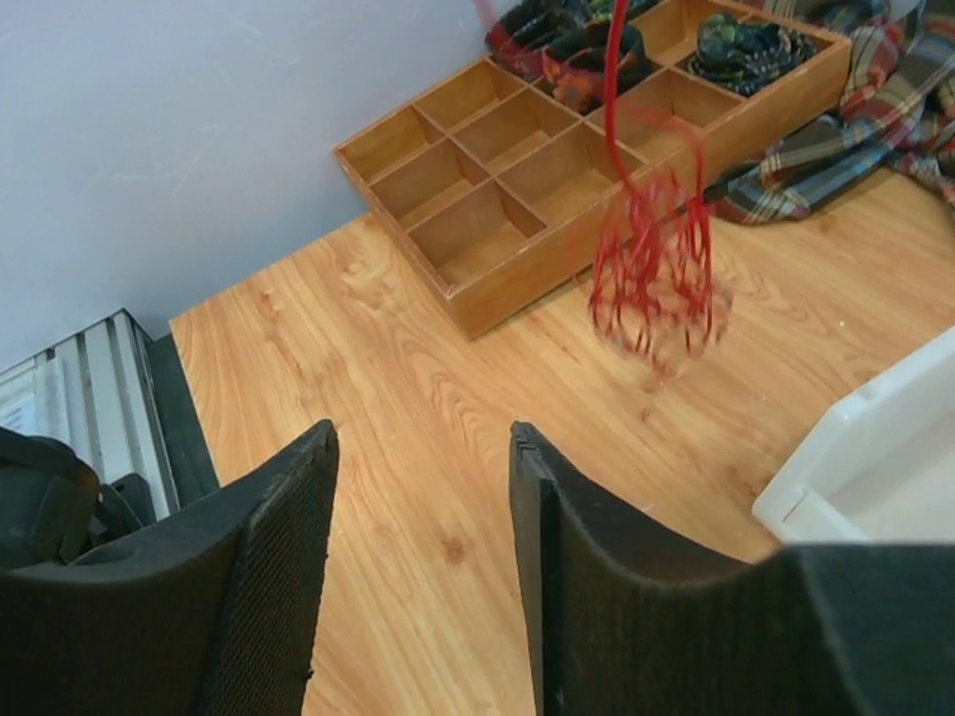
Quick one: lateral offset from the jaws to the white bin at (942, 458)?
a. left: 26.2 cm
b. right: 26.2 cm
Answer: b
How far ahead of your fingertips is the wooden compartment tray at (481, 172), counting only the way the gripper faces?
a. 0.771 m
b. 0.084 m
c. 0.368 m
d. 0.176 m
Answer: c
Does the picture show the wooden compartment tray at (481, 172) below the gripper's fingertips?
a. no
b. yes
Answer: a
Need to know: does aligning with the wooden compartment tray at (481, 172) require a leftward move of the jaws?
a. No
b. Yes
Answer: a
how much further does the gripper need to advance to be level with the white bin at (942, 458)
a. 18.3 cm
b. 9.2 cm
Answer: b
